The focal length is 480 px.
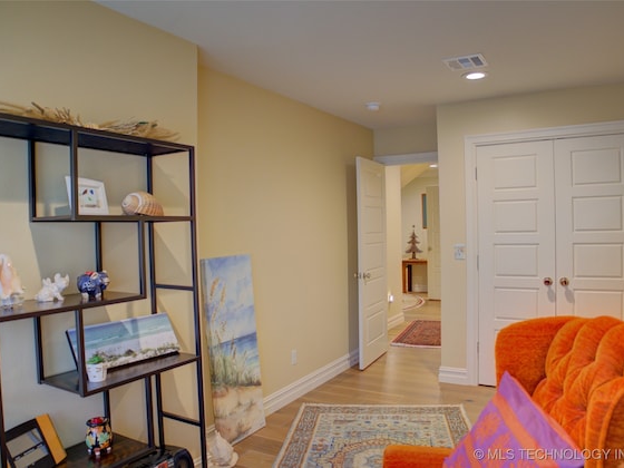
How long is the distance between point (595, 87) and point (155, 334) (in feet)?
12.0

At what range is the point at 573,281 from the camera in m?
3.81

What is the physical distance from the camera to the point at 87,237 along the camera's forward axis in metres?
2.14

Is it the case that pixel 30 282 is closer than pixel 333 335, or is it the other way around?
pixel 30 282

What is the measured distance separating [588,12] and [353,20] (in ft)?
3.87

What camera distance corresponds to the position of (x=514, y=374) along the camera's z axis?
146cm

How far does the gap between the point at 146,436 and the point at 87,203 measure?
4.05 feet

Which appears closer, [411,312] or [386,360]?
[386,360]

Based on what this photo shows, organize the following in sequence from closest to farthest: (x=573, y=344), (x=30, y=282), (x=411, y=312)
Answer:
1. (x=573, y=344)
2. (x=30, y=282)
3. (x=411, y=312)

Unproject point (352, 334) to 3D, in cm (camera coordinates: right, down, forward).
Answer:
(42, 105, 500)

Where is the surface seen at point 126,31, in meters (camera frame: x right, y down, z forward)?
(-0.90, -0.98, 2.34)

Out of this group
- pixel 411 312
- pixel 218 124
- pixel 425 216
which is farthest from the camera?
pixel 425 216

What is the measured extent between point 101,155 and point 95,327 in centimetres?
78

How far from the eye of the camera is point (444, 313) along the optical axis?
4294 millimetres

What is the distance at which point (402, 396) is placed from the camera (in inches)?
155

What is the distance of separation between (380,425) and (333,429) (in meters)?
0.33

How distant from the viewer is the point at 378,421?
11.2 ft

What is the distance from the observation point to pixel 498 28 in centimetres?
257

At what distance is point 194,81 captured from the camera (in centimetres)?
273

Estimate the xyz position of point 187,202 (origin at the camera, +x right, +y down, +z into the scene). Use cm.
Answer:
(-70, -18, 270)

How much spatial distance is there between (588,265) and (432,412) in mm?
1688

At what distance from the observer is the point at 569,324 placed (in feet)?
4.63

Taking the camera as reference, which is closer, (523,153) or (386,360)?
(523,153)
